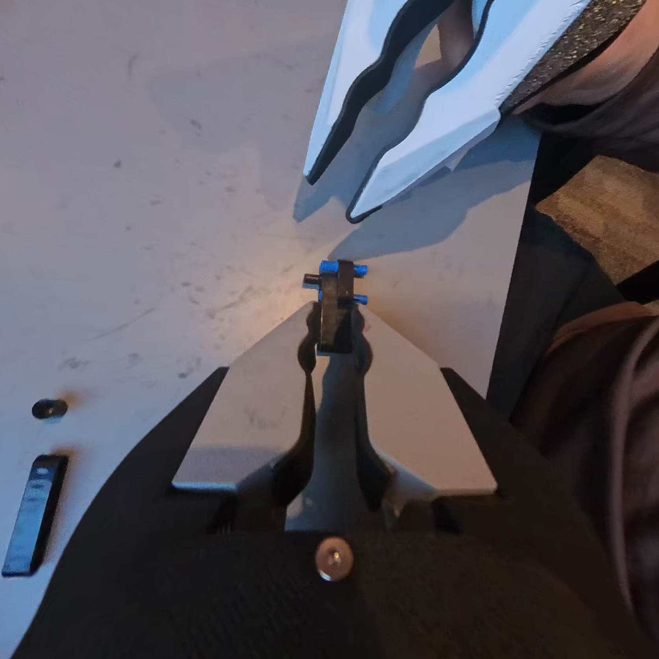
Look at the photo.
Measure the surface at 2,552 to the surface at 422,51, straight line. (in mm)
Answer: Estimated: 330 millimeters.
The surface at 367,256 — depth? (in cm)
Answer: Somewhere near 17.1 centimeters.
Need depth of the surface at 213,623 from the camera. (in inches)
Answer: Close to 1.7 inches.
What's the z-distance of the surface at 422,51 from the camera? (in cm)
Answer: 21.0 centimeters, roughly.
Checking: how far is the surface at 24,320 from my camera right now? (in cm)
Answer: Estimated at 13.1 centimeters.
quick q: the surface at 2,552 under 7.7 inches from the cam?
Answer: Yes.
